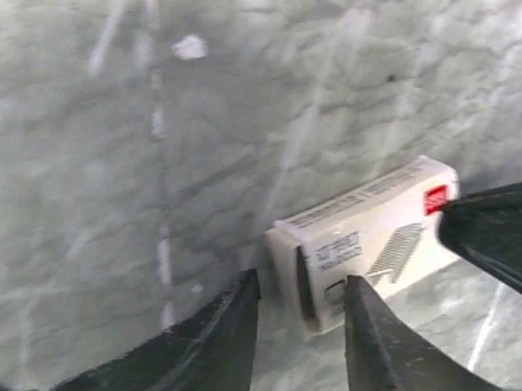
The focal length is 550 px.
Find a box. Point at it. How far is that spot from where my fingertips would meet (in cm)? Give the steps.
Where the fingertips would meet: pixel (300, 285), depth ≈ 14.9 cm
Box: pixel (374, 233), depth ≈ 15.3 cm
Ahead = object depth - fingertip depth = 15.3 - 14.9 = 0.4 cm
Right of the fingertips ≈ 2.1 cm
Down from the fingertips ≈ -1.4 cm
Total distance = sqrt(ahead^2 + right^2 + down^2) = sqrt(0.4^2 + 2.1^2 + (-1.4)^2) = 2.6 cm
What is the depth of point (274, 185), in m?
0.15
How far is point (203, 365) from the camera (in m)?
0.09
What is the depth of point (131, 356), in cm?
8.9
